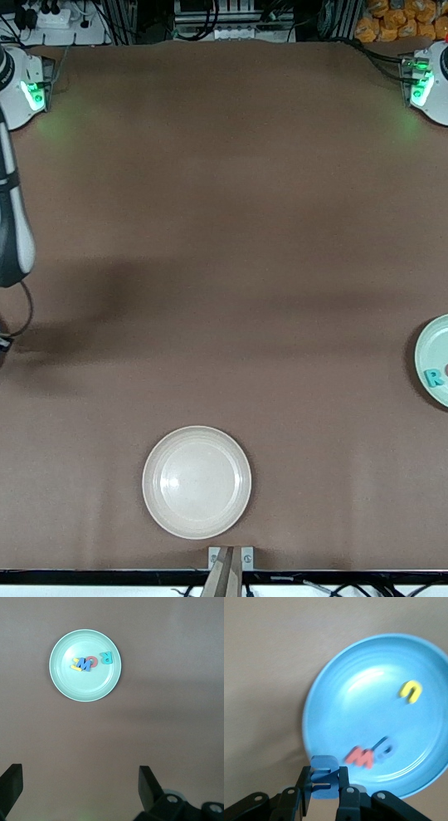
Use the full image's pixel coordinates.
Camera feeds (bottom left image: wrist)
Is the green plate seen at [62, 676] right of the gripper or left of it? I'm going with left.
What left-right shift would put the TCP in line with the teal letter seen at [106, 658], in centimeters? For the teal letter seen at [106, 658]: 4.6 centimeters right.
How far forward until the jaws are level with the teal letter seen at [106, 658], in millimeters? 411 millimeters in the pointing direction.
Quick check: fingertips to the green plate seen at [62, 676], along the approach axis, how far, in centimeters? Around 41.4 centimeters to go.
